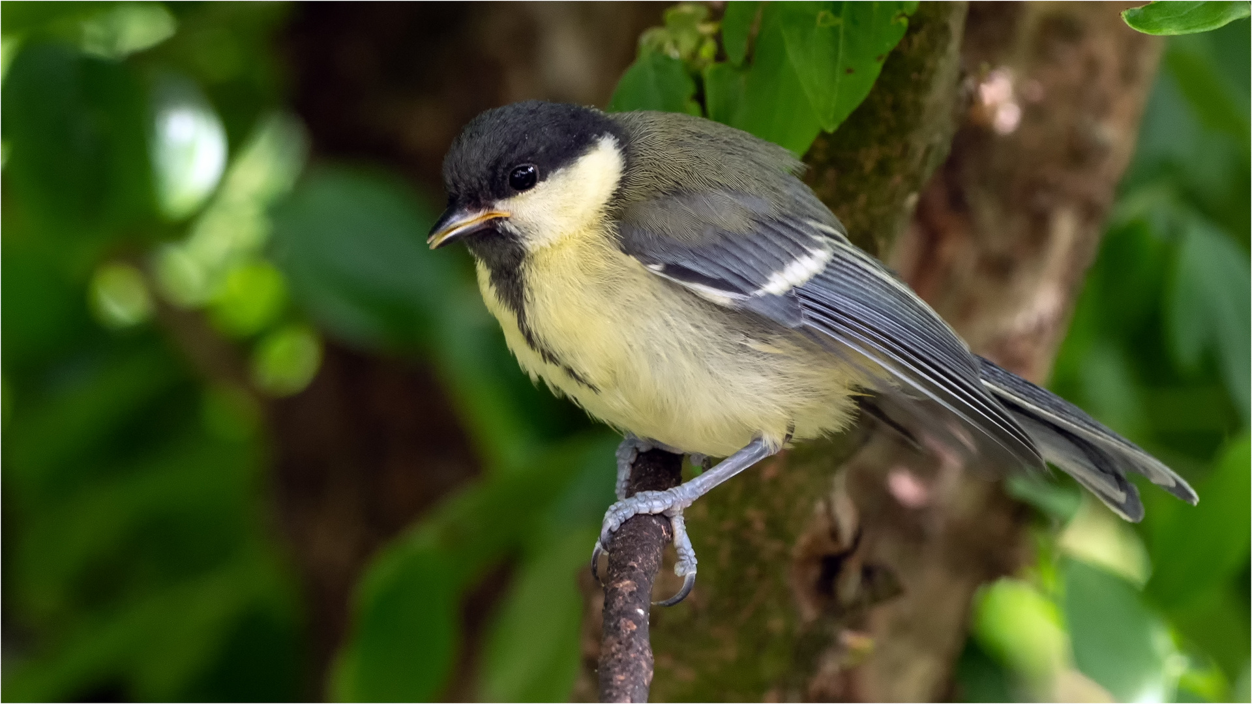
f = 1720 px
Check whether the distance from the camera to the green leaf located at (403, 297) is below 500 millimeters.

yes

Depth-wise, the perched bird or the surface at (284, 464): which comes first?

the perched bird

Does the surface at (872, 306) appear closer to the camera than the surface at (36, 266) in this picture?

yes

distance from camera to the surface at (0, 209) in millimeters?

around 343 millimeters

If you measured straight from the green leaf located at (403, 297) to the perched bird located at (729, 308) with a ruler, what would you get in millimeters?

around 86 millimeters

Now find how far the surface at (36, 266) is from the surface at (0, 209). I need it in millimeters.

around 30 millimeters

